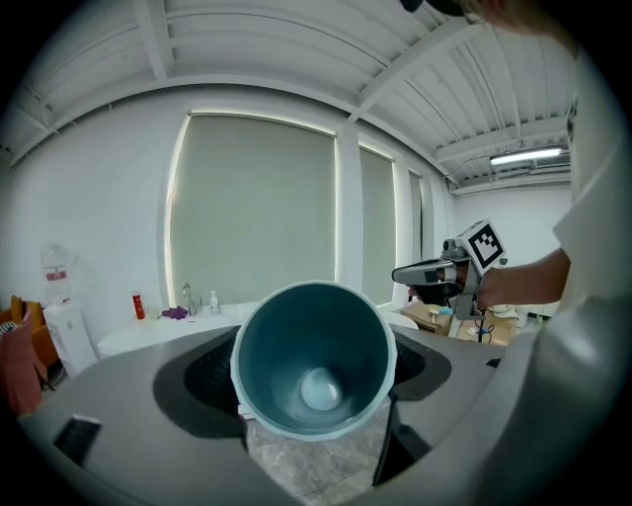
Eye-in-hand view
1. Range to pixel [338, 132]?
Approximately 145.2 centimeters.
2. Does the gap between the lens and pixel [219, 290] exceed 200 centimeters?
Nope.
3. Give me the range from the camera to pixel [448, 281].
Approximately 22.2 centimeters.
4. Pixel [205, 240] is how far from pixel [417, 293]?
Approximately 136.6 centimeters.
